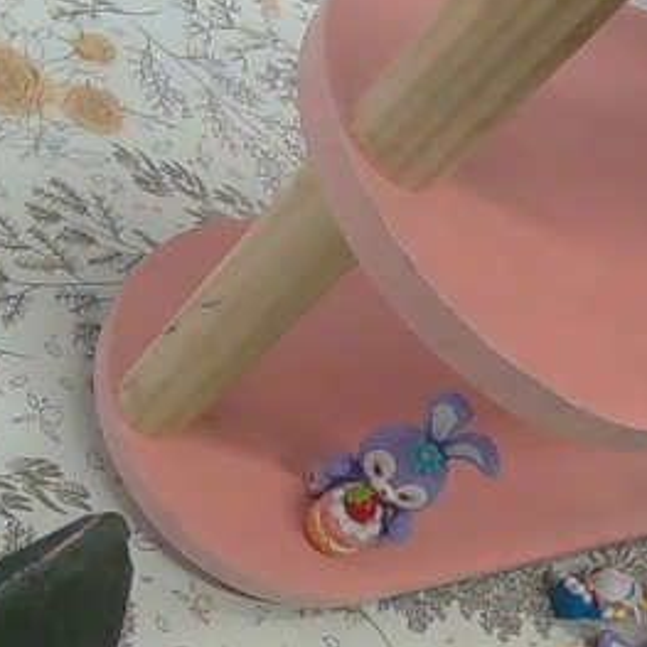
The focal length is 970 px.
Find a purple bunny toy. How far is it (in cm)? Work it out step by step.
Pixel: (370, 488)
Edge pixels: (369, 433), (412, 510)
Apparent span = sqrt((412 - 369)^2 + (510 - 433)^2) = 88 px
True span: about 3.4 cm
Depth = focal length * true span / apparent span = 970 * 3.4 / 88 = 37.5 cm
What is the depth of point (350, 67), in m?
0.252
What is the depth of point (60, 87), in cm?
44.4
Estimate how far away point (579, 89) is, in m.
0.322
